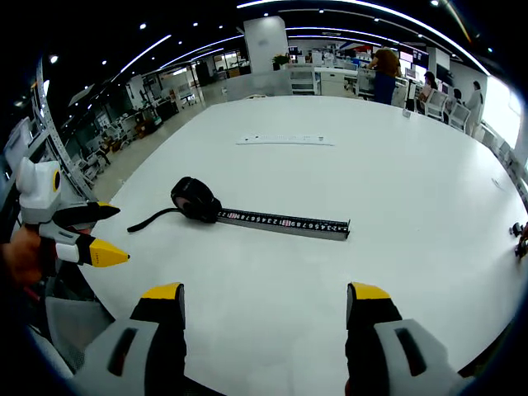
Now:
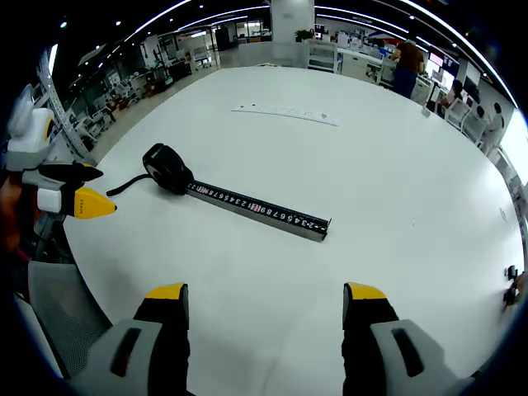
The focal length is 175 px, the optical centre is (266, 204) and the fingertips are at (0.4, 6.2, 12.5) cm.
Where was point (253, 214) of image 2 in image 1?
[285, 229]
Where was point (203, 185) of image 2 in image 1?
[233, 211]
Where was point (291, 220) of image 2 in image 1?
[318, 227]
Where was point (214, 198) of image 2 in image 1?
[246, 221]
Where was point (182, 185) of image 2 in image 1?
[213, 213]
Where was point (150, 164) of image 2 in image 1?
[181, 196]
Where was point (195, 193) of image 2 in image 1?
[226, 219]
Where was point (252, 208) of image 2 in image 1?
[284, 224]
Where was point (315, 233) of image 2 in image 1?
[340, 233]
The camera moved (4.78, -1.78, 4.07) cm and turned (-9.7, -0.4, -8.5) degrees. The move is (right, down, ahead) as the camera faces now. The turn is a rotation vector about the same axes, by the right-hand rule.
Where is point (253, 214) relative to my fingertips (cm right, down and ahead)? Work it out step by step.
In image 1: (285, 229)
Lens distortion: small
Without the rotation = (285, 229) rotated by (9.7, 0.4, 8.5) degrees = (284, 202)
Shift in x = 284 - 253 = 31 px
Pixels from centre = 284 - 266 = 18 px
Depth = (focal length × move right - pixels from centre × move ahead) / shift = (175 × 4.78 - 18 × 4.07) / 31 = (836.5 - 73.26) / 31 = 763.24 / 31 = 24.6 cm
Right of the camera = (x - centre x) × depth / focal length = (253 - 266) × 24.6 / 175 = -1.8 cm
Down from the camera = (y - centre y) × depth / focal length = (214 - 204) × 24.6 / 175 = 1.4 cm
Offset = (right, down, depth) - fingertips = (-1.8, 1.4, 24.6) - (0.4, 6.2, 12.5) = (-2.2, -4.8, 12.1) cm
If I closed now, would that point be between the fingertips? no
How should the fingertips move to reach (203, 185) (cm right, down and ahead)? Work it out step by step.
In image 1: (233, 211)
Lens distortion: too large to triangulate
Depth by eye ≈ 28.0 cm
Right of the camera ≈ -10.7 cm
Down from the camera ≈ -3.2 cm
Offset = (right, down, depth) - fingertips = (-10.7, -3.2, 28.0) - (0.4, 6.2, 12.5) = (-11.1, -9.4, 15.5) cm
If I closed now, would that point be between the fingertips? no
